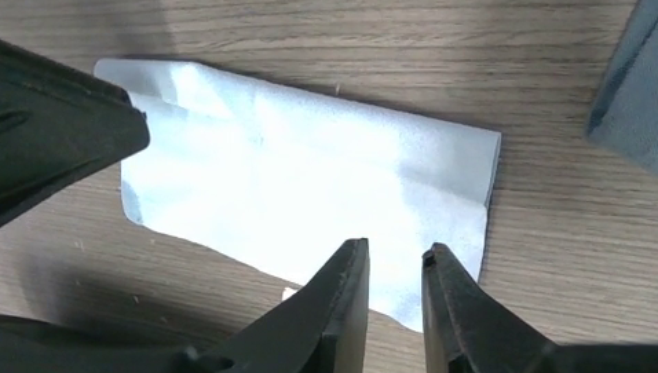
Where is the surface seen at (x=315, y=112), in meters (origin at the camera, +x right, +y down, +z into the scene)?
(-0.003, -0.022, 0.179)

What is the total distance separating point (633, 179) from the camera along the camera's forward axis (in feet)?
0.46

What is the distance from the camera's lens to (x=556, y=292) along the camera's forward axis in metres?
0.17

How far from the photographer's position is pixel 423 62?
0.16 meters

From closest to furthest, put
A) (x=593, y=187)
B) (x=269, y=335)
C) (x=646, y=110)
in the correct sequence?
(x=269, y=335)
(x=646, y=110)
(x=593, y=187)

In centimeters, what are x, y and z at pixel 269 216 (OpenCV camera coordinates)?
(-1.9, 1.0, 20.7)

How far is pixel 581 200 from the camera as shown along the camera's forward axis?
0.493 feet

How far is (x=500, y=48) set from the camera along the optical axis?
145mm

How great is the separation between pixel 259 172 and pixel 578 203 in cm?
10.2

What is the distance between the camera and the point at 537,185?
0.15m

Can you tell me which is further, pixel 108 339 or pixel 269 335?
pixel 108 339

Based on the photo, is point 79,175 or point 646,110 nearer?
point 646,110

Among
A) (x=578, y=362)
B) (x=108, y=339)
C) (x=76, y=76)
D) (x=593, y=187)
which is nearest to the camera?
(x=578, y=362)

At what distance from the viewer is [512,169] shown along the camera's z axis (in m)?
0.16

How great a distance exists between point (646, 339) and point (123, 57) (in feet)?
0.61

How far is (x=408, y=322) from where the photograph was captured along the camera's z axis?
0.20 m

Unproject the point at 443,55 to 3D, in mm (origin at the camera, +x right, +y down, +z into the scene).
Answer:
(30, -34, 153)

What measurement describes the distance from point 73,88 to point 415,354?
13.3 centimetres

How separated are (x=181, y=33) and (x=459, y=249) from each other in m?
0.11

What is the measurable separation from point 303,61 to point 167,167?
7.4cm

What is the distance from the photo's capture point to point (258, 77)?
18.6 centimetres

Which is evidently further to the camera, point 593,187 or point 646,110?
point 593,187

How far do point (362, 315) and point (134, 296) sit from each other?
158 mm
